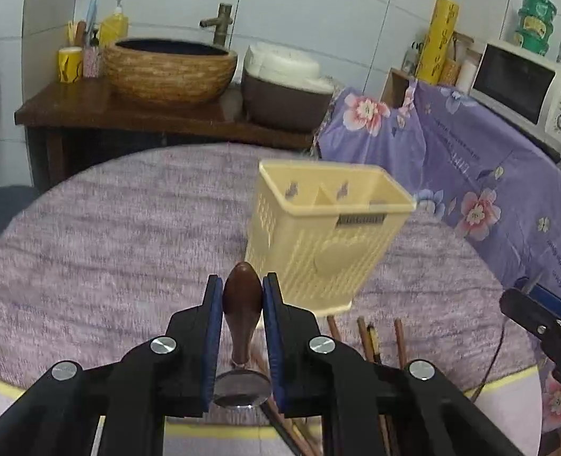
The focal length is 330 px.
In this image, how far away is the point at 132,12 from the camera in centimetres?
86.4

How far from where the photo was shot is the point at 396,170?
90.3cm

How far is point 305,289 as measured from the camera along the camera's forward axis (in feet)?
1.040

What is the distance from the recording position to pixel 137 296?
1.036 feet

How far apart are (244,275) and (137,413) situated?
74 mm

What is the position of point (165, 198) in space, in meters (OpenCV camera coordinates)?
(-0.170, -0.042, 0.458)

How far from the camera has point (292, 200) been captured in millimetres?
317

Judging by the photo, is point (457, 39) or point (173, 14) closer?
point (173, 14)

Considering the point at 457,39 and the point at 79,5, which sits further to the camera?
the point at 457,39

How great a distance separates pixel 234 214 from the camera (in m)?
0.473

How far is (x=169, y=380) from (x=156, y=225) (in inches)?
14.53

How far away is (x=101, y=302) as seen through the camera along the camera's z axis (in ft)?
0.962

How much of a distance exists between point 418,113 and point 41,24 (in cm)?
130.1

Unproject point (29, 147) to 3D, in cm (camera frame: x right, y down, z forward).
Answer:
(-70.6, -21.6, 70.1)

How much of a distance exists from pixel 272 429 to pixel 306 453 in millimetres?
38

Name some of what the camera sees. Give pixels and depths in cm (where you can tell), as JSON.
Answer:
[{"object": "purple-grey cloth", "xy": [114, 238], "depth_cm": 36.8}, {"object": "woven basin", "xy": [170, 70], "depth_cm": 67.0}, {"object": "spoon", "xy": [243, 312], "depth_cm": 12.1}, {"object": "cream perforated utensil holder", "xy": [322, 238], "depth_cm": 26.9}, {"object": "microwave", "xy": [529, 94]}]

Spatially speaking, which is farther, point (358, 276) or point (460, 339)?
point (460, 339)

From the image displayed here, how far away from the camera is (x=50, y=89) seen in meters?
0.723
